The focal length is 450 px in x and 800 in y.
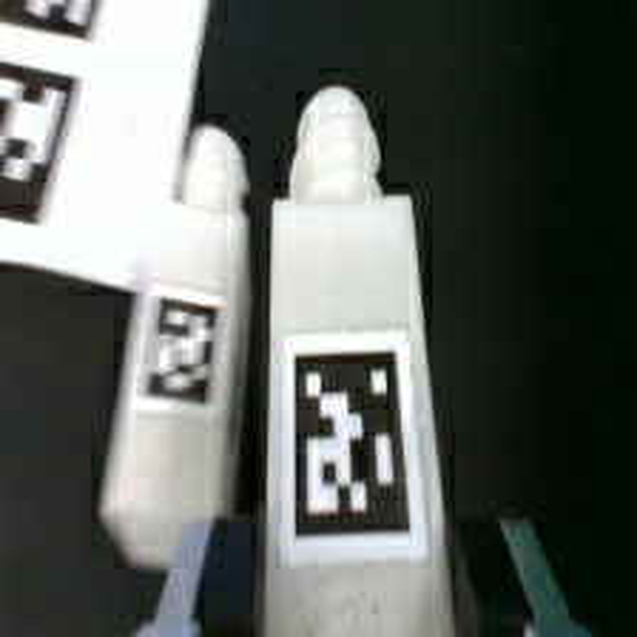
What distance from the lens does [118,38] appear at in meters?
0.201

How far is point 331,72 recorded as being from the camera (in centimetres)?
20.7

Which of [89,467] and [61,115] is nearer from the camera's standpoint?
[89,467]

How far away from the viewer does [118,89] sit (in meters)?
0.192

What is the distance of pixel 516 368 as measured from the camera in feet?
0.560

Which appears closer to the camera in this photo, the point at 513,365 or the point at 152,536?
the point at 152,536

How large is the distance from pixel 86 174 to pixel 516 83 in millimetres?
193

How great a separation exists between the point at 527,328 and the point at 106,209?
16.6 cm

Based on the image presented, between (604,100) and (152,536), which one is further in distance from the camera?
(604,100)

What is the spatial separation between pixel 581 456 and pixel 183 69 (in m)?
0.182

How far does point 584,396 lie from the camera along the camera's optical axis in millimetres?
170

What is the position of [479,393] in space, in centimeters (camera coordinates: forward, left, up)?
(16.6, -5.8, -1.7)

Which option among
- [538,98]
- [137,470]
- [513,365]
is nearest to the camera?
[137,470]

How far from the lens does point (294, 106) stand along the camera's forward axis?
0.198 m

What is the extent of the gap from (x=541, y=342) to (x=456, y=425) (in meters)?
0.042

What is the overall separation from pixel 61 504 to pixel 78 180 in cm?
7.4

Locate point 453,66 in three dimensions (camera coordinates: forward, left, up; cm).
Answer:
(21.6, -6.3, 6.7)

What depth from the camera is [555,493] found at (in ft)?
0.516

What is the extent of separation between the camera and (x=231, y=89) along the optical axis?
0.646 feet

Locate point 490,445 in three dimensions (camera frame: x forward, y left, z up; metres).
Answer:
(0.160, -0.060, -0.026)

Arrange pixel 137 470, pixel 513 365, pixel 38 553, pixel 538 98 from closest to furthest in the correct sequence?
pixel 137 470, pixel 38 553, pixel 513 365, pixel 538 98

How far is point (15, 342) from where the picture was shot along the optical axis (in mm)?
157
